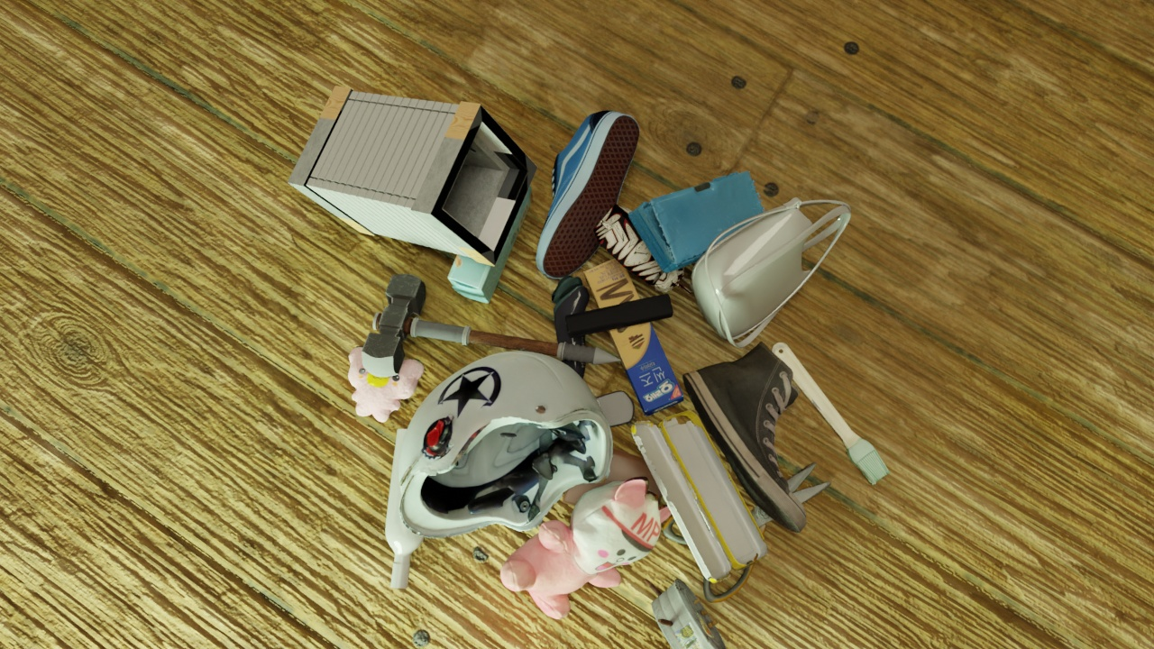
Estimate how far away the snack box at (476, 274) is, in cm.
111.3
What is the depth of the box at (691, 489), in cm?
101.2
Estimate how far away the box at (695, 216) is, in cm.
105.1
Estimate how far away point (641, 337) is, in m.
1.058
